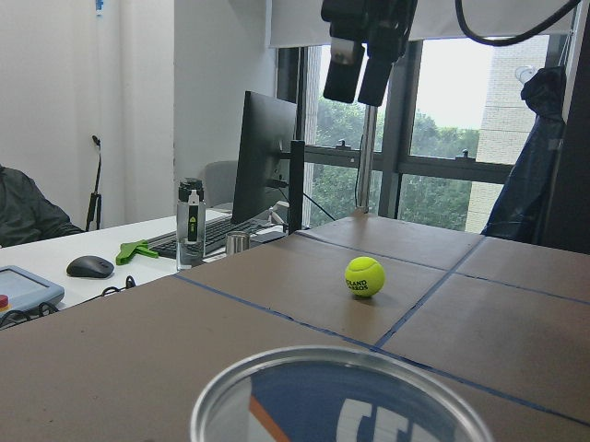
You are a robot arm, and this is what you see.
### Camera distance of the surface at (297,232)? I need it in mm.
It's roughly 1132 millimetres from the lens.

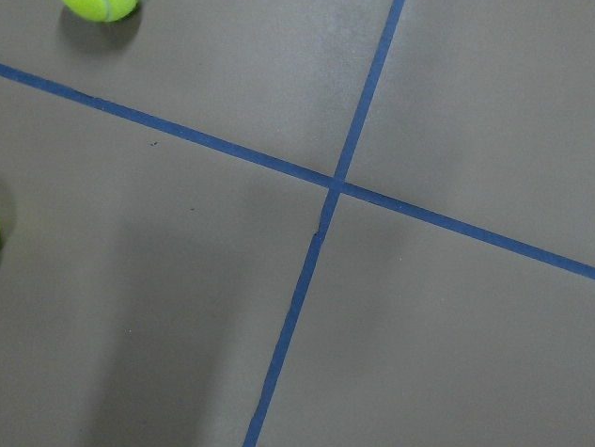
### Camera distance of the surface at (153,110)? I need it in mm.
It's roughly 372 millimetres from the lens.

